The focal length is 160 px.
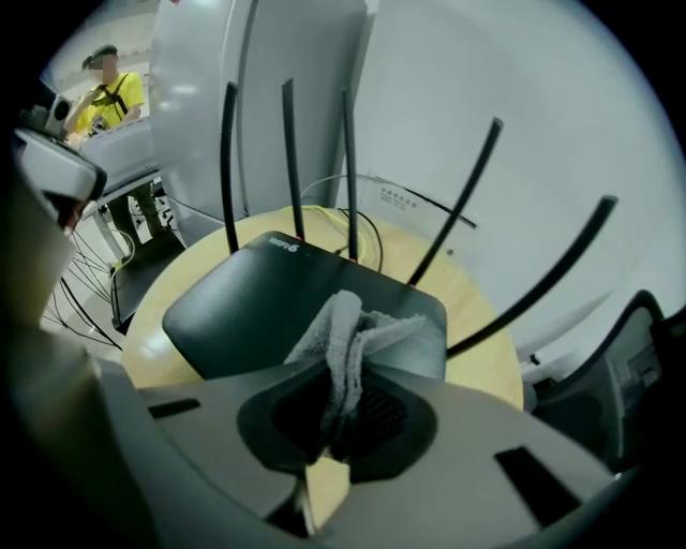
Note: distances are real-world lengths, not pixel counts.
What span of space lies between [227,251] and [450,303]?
0.38 meters

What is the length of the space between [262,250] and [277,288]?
63 millimetres

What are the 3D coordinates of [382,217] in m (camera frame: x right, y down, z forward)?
(0.114, -0.158, 0.445)

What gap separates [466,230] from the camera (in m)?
0.33

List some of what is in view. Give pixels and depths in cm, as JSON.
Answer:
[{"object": "grey cloth", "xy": [351, 335], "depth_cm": 9.8}]

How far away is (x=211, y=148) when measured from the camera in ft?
0.70

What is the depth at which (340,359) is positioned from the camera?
0.289 ft

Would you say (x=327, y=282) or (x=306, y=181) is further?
(x=306, y=181)

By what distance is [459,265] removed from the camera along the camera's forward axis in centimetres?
33.0

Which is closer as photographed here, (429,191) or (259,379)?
(259,379)

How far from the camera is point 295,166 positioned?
0.16 m

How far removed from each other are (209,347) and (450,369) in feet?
0.83

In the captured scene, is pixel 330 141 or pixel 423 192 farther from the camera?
pixel 330 141

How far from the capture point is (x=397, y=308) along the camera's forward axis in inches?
6.20

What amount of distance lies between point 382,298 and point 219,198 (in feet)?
1.29

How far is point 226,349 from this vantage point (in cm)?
10.1

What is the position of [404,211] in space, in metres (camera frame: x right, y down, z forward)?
(0.164, -0.159, 0.396)

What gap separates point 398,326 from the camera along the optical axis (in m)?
0.10
